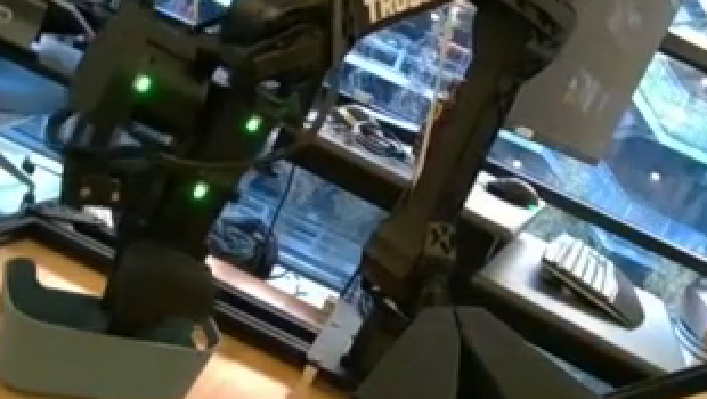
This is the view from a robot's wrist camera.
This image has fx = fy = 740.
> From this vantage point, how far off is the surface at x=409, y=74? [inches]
129.0
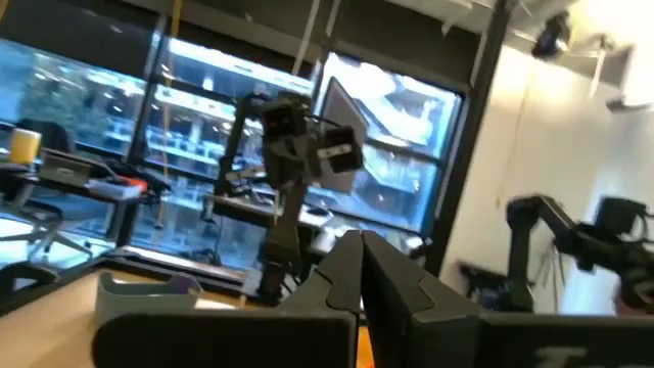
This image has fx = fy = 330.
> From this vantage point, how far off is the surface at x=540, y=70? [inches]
125.8
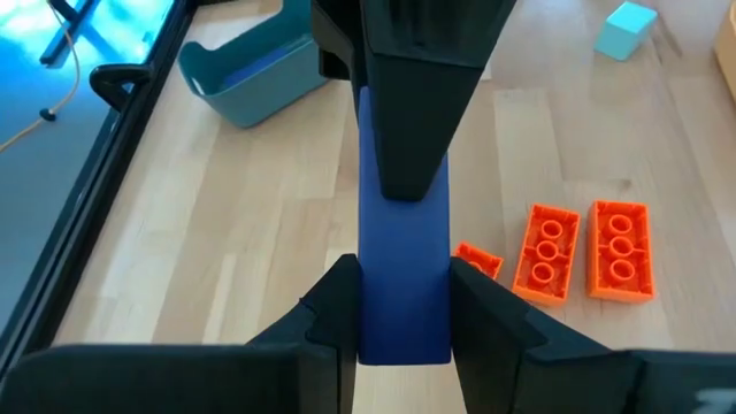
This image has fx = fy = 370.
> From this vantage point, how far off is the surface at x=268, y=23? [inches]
15.5
